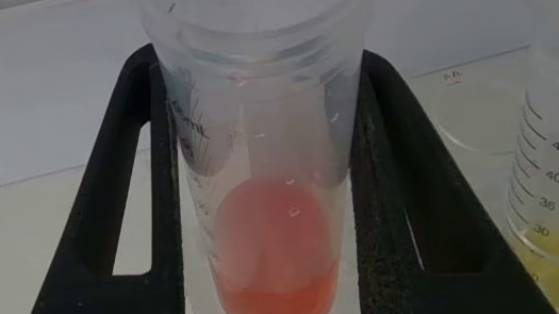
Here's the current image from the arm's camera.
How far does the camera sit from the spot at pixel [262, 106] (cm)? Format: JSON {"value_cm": 10.3}
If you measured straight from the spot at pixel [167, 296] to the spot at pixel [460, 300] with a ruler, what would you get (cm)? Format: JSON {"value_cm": 3.2}
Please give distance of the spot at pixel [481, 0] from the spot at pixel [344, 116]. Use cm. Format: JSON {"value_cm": 26.4}
